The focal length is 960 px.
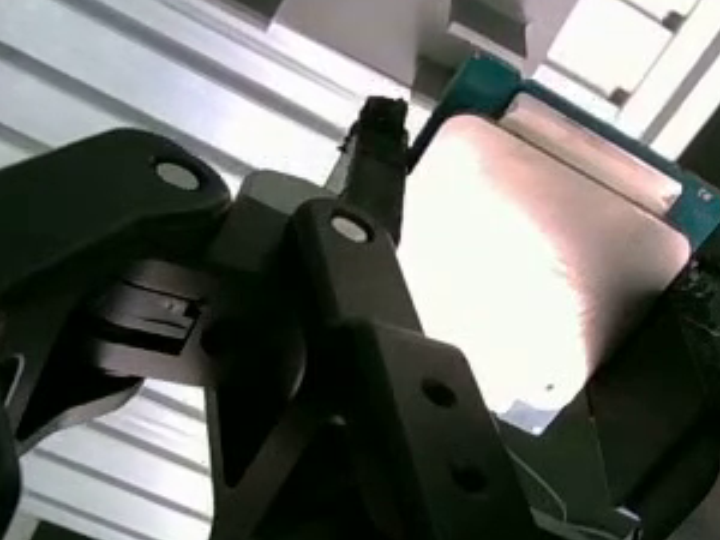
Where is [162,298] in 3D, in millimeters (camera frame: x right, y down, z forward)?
(-21, 3, 105)

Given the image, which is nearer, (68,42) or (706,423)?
(706,423)

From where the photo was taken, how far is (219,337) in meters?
0.108

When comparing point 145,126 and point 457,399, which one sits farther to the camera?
point 145,126

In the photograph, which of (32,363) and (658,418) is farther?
(658,418)

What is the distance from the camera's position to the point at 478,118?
0.456 ft

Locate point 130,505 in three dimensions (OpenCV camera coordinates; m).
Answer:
(-0.142, 0.147, 0.603)

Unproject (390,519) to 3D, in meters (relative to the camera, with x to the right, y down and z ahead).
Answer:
(0.002, 0.020, 0.076)

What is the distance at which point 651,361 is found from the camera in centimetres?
14.0

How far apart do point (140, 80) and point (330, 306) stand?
0.371 m

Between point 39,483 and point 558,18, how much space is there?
0.421m

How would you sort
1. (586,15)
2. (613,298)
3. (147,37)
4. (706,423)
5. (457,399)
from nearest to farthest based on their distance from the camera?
1. (457,399)
2. (706,423)
3. (613,298)
4. (586,15)
5. (147,37)

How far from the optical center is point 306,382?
0.095m

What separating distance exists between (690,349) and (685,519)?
27 millimetres

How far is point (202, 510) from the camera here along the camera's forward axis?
60.0 cm

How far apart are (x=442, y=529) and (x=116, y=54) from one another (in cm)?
40.0

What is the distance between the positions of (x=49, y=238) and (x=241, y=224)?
27mm

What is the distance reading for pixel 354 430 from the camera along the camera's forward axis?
0.086 m

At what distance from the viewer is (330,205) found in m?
0.113

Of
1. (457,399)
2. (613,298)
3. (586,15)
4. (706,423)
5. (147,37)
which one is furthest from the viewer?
(147,37)

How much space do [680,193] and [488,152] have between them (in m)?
0.033

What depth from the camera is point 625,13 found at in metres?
0.396

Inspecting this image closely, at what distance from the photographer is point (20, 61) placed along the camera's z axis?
1.458ft
